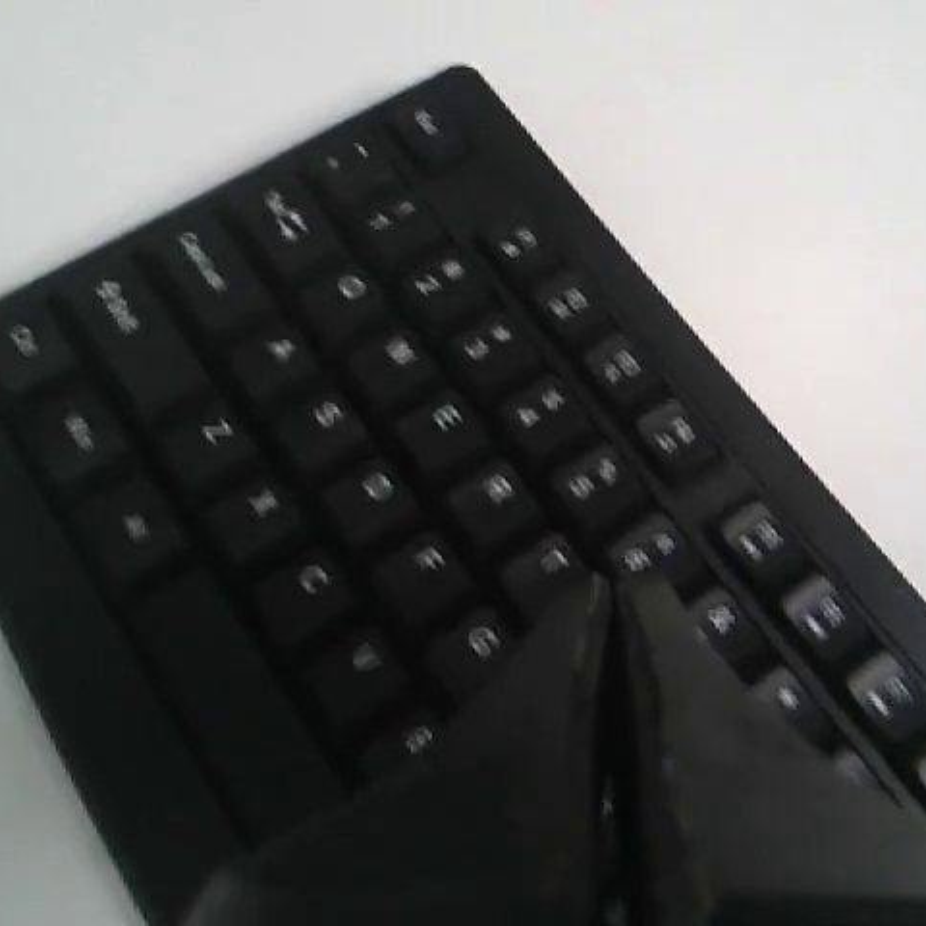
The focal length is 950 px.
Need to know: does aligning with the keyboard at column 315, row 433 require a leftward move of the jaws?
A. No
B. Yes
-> B. Yes
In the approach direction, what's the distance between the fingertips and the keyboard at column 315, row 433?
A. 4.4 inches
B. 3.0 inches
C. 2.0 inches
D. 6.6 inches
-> B. 3.0 inches
